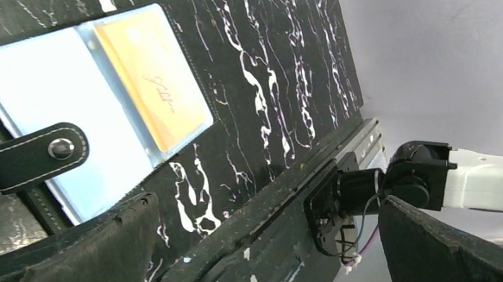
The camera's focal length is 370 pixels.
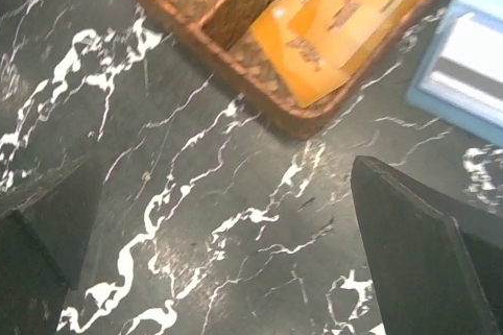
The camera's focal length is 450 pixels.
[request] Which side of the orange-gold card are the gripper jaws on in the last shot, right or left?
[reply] left
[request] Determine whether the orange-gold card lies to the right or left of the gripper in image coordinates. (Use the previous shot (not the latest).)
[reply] left
